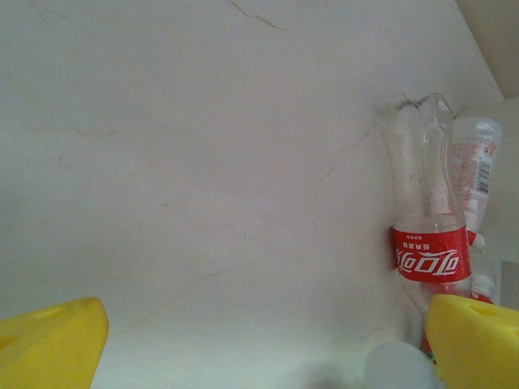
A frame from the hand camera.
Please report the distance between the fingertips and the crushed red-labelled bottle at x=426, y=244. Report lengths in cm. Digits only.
23.0
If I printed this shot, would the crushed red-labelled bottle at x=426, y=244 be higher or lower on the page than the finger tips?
higher
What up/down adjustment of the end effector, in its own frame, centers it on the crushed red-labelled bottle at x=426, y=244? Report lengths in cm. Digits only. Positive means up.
-8.6
